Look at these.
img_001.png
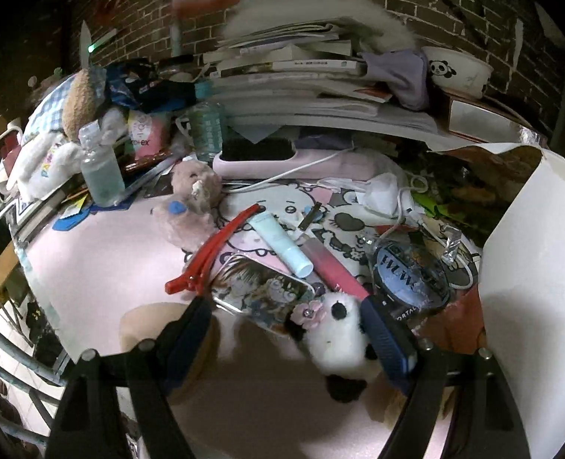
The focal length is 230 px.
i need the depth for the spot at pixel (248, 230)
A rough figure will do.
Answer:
17 cm
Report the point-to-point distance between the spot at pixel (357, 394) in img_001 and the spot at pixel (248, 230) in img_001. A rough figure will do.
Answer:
13 cm
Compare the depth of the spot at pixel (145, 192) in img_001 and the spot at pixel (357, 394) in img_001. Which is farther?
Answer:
the spot at pixel (145, 192) in img_001
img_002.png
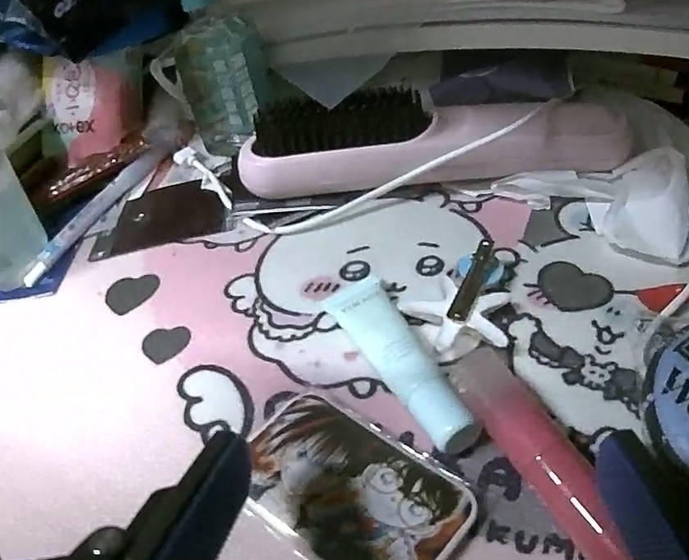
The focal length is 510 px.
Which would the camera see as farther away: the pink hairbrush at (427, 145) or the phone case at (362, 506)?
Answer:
the pink hairbrush
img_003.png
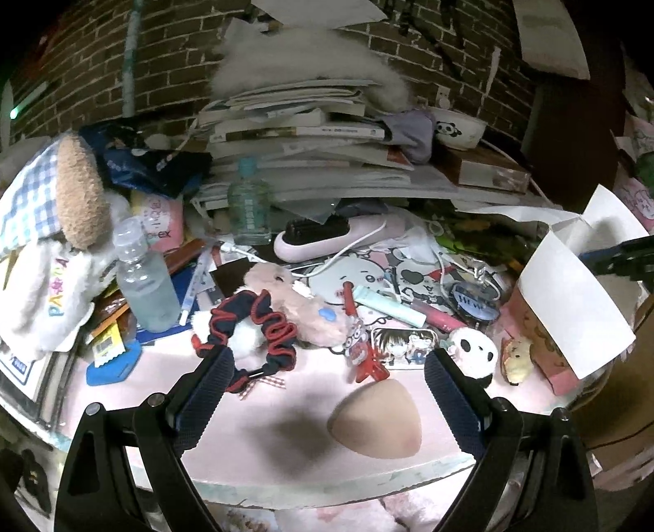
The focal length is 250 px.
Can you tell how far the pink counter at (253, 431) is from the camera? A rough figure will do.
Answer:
15 cm
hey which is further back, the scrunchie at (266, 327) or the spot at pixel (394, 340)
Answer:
the spot at pixel (394, 340)
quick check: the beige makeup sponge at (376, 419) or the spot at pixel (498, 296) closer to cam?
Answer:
the beige makeup sponge at (376, 419)
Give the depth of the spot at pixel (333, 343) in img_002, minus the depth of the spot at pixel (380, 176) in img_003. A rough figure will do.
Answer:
-15 cm
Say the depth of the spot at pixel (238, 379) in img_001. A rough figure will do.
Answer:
9 cm
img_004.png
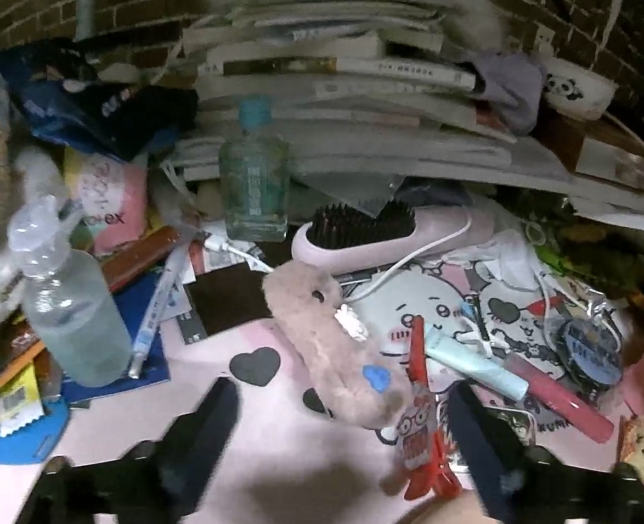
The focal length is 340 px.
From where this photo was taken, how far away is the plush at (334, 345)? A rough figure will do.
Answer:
16 cm
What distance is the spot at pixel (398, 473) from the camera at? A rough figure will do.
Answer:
14 cm
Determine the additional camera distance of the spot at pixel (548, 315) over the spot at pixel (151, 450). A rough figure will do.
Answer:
16 cm
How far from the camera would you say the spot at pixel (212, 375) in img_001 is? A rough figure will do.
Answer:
9 cm
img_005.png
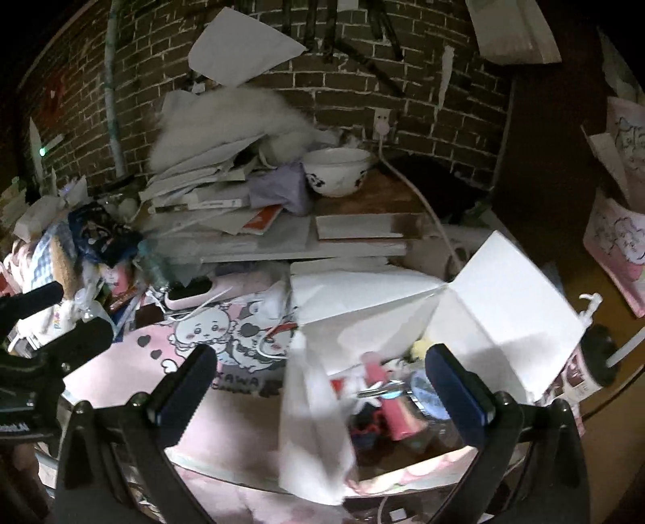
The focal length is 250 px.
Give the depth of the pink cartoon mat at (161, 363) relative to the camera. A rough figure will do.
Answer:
30 cm
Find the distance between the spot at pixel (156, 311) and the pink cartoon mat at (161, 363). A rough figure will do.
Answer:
11 cm
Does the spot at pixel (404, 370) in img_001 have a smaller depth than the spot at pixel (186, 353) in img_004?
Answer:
yes
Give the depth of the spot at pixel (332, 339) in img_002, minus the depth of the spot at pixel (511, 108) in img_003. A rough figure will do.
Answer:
-36 cm
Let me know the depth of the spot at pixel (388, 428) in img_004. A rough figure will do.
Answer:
16 cm
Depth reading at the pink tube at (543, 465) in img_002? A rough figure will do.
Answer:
11 cm
